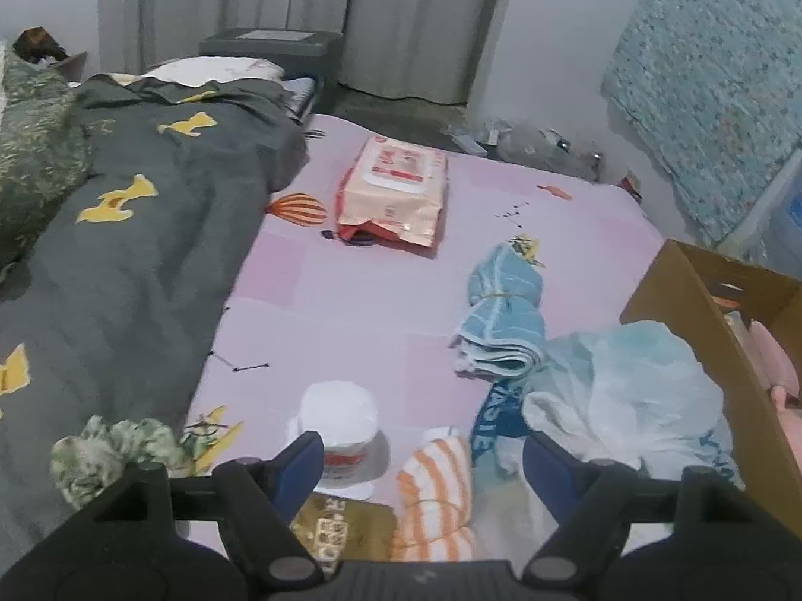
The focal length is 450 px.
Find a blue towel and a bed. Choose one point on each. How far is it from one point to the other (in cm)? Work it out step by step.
Blue towel: pixel (502, 311), depth ≈ 37.5 cm
Bed: pixel (359, 300), depth ≈ 39.2 cm
Difference in the image plane ≈ 12.5 cm
Depth difference = 39.2 - 37.5 = 1.7 cm
Straight-line distance = √(difference in the image plane² + depth difference²) = √(12.5² + 1.7²) = 12.6 cm
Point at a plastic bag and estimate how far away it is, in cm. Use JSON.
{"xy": [621, 388], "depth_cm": 25.4}
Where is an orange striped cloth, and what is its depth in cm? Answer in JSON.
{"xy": [436, 495], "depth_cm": 24.8}
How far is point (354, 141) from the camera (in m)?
0.593
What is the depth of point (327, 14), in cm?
180.0
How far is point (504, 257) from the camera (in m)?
0.428
